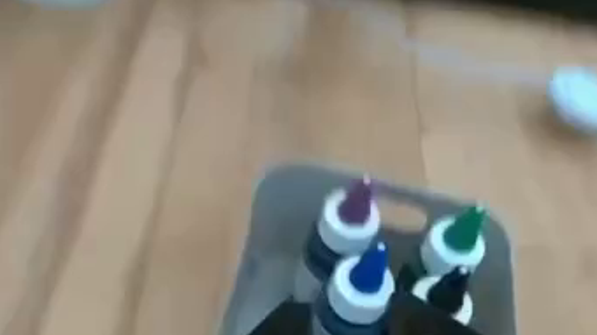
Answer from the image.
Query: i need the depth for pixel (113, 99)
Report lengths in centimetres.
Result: 42.7 centimeters
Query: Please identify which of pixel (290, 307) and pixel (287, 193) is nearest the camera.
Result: pixel (290, 307)
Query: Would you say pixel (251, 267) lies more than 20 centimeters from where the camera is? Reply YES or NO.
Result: YES
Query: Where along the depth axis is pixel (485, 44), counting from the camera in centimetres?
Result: 55.3 centimeters
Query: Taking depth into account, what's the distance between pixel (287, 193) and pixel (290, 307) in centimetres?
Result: 21.3 centimeters
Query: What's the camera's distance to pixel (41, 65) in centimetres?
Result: 44.0 centimeters
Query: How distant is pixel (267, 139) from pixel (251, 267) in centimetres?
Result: 11.9 centimeters
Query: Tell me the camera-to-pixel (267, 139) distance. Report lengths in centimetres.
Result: 42.4 centimeters
